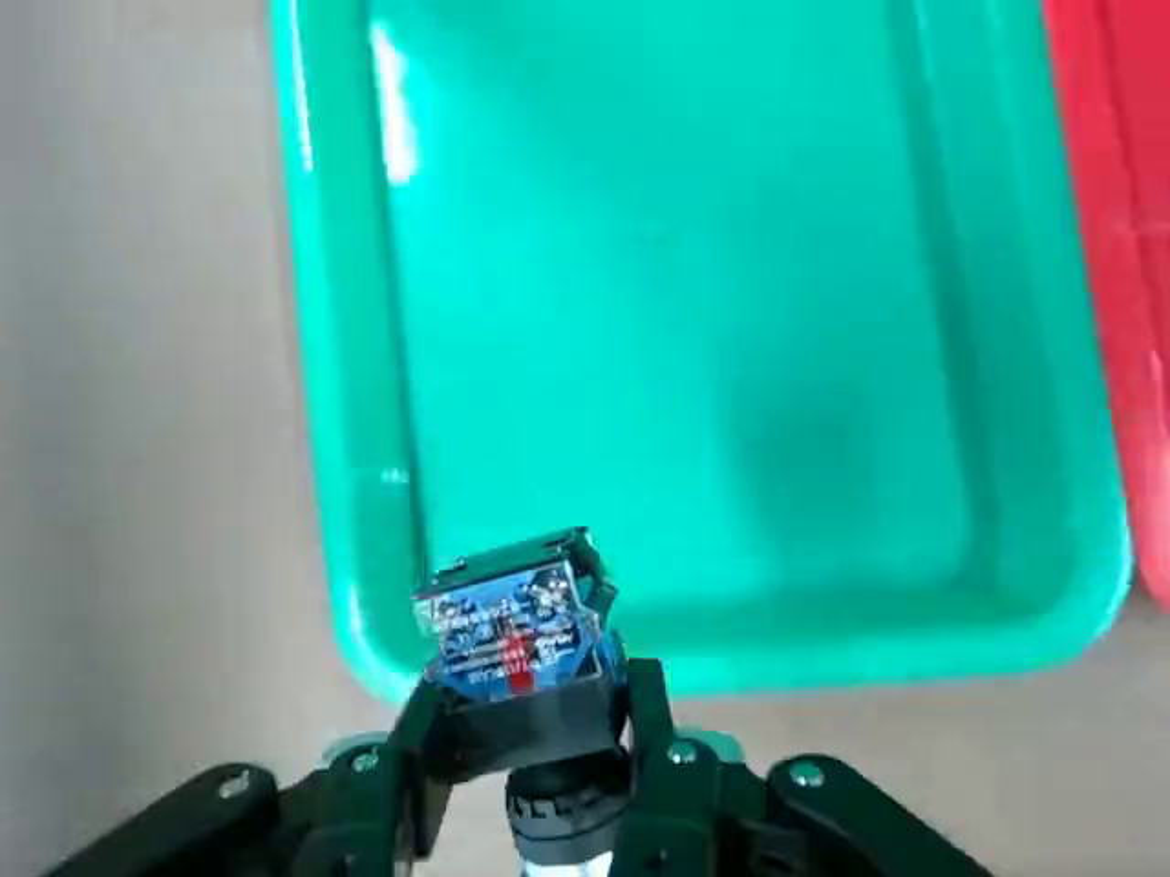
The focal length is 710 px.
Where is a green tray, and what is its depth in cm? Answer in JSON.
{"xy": [713, 349], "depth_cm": 26.3}
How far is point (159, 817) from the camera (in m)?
0.096
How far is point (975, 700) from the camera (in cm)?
24.2
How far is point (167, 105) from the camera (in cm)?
32.4
